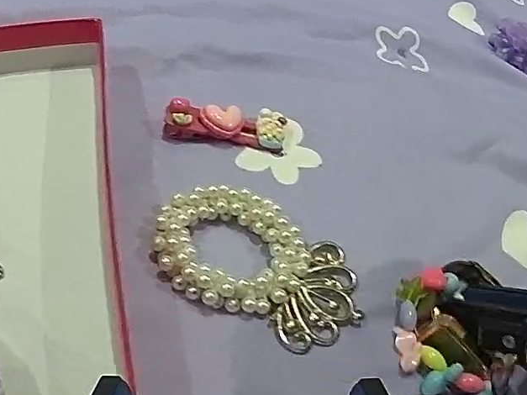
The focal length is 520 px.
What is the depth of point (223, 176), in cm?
23.3
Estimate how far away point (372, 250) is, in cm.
22.8
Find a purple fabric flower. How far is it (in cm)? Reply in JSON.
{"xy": [523, 44], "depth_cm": 35.3}
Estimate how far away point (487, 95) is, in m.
0.318
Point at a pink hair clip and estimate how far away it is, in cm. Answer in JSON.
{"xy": [187, 121], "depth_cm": 23.4}
